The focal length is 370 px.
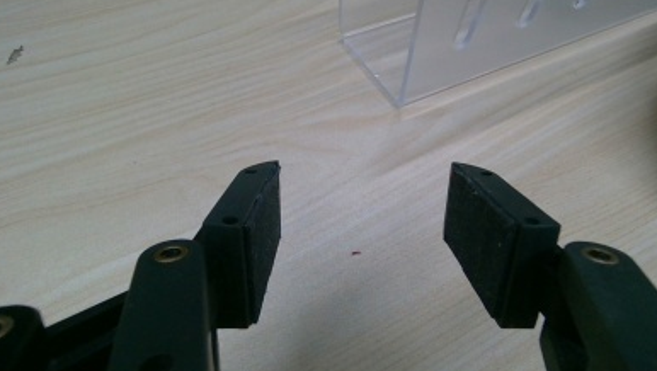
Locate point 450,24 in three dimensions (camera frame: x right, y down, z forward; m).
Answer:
(0.052, -0.069, 0.158)

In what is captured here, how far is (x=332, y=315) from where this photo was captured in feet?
0.429

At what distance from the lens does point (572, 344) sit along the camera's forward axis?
66mm

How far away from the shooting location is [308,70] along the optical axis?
208 millimetres

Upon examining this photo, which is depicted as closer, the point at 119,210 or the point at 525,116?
the point at 119,210

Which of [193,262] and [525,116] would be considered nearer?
[193,262]

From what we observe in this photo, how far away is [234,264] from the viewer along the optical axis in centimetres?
7.5

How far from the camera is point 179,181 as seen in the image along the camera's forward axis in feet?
0.543

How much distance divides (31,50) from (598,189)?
308mm

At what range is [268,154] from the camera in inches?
6.86

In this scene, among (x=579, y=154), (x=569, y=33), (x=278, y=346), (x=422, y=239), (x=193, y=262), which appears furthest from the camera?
(x=569, y=33)

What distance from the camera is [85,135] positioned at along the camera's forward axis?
0.595ft

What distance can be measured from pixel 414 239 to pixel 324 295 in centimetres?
4.3

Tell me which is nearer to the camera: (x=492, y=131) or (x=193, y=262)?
(x=193, y=262)

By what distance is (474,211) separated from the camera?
3.60 inches

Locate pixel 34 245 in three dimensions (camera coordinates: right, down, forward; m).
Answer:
(-0.116, 0.024, 0.148)

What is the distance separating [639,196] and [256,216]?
6.84 inches

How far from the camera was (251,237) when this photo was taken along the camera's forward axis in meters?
0.076

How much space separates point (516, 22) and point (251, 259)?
0.583ft

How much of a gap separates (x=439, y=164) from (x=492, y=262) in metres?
0.092

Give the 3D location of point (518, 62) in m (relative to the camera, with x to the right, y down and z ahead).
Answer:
(0.110, -0.071, 0.211)

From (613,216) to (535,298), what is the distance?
0.358ft

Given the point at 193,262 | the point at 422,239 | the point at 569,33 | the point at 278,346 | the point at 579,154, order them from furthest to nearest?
the point at 569,33 > the point at 579,154 > the point at 422,239 > the point at 278,346 > the point at 193,262
